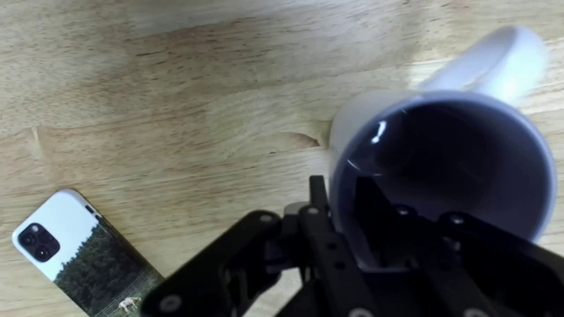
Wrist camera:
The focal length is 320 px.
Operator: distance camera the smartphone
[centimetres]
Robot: 27.3 cm
